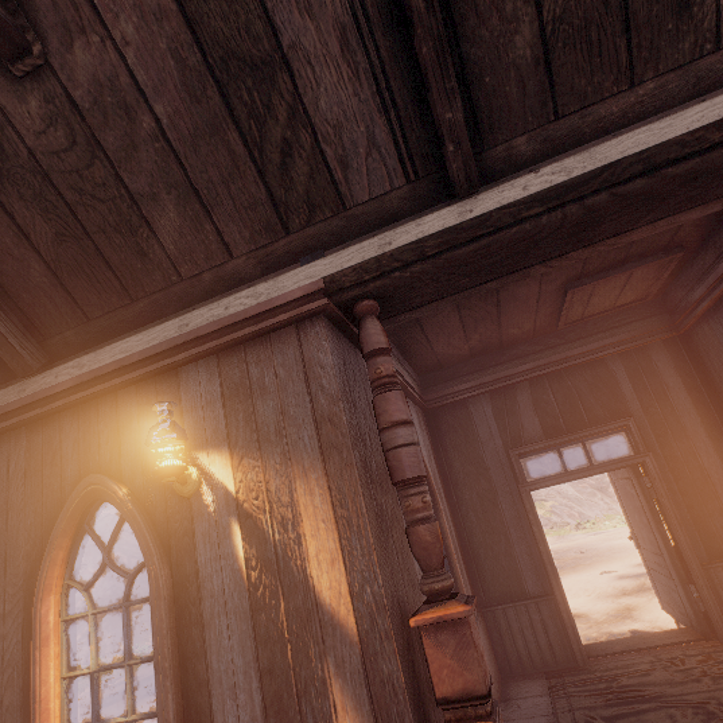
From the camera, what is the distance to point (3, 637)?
129 inches

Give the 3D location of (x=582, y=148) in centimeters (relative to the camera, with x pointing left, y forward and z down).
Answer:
(-152, 302, -145)

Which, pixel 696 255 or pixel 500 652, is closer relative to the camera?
pixel 696 255

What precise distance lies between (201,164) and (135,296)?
1.25 metres

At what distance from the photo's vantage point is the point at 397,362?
5.39m

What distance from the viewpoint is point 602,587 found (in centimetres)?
1189

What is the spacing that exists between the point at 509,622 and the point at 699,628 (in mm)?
2252

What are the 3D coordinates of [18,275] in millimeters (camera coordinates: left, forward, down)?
(2852, 3718, -702)

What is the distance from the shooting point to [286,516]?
2.83 m

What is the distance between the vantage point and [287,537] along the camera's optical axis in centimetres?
279

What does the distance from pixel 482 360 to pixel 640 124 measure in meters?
4.08

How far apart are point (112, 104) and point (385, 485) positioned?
10.9 feet

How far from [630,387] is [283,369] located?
17.0 feet

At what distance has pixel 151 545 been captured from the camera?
3003 mm

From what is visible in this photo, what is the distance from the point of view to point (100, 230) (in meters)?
3.51

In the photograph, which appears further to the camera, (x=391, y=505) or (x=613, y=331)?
(x=613, y=331)

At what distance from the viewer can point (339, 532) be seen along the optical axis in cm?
269

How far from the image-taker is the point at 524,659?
17.6 feet

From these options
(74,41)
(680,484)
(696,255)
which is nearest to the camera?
(74,41)

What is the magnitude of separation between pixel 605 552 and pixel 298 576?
63.9 ft

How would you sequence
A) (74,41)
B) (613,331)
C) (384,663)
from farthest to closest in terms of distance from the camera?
1. (613,331)
2. (74,41)
3. (384,663)

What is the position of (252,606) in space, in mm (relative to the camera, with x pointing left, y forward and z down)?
(708, 2727, 1600)

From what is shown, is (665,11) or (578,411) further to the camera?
(578,411)
